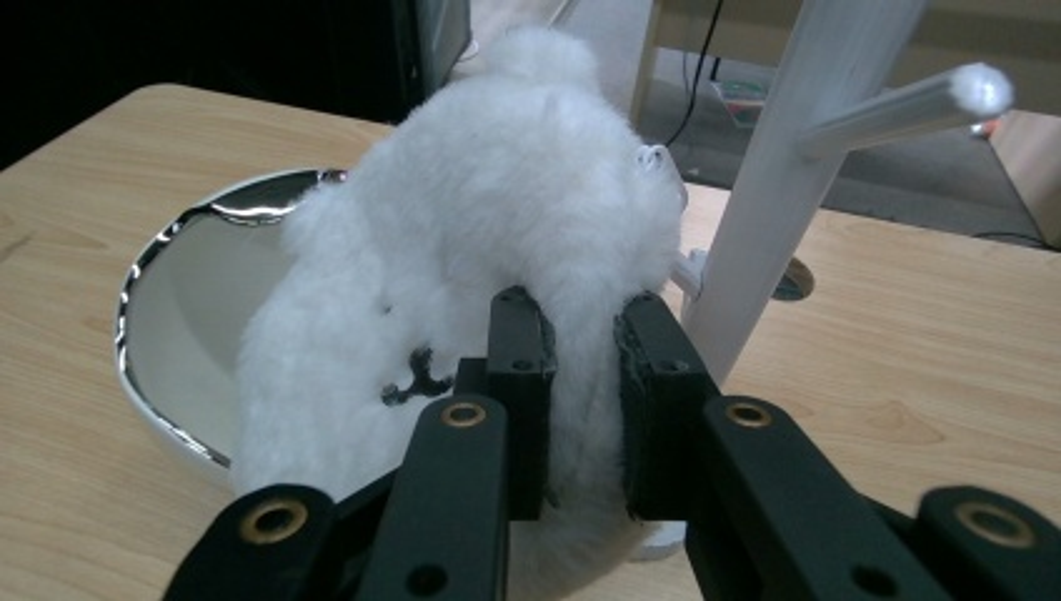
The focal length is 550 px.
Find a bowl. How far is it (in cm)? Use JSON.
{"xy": [188, 289], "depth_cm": 21.2}
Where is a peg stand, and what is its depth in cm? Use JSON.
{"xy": [802, 176], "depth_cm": 12.7}
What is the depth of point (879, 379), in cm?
30.4
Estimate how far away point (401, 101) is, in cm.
141.7
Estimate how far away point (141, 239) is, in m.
0.355
